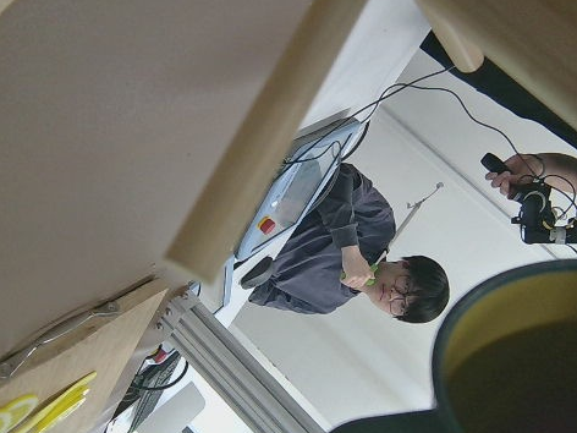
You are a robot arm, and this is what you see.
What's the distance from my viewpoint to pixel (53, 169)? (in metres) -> 0.315 m
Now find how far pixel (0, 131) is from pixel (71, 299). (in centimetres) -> 22.3 cm
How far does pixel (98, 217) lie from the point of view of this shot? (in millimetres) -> 392 mm
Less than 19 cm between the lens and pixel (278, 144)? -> yes
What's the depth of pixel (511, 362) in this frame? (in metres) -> 0.152 m
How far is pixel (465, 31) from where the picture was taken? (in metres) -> 0.118 m
